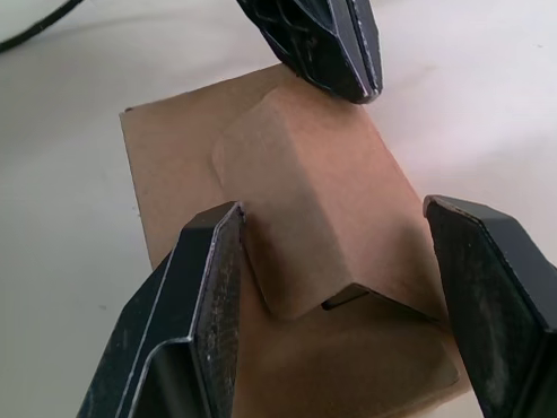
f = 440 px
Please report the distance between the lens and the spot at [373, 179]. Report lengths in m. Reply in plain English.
The camera sees the spot at [373, 179] at a depth of 0.107 metres.

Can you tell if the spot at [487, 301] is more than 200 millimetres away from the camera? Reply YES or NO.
NO

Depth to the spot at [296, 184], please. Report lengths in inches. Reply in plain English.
Seen from the camera, the spot at [296, 184] lies at a depth of 3.9 inches.

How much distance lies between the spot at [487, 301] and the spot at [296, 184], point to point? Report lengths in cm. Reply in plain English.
The vector from the spot at [487, 301] to the spot at [296, 184] has a length of 4.7 centimetres.

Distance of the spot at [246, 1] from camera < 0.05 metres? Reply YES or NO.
NO

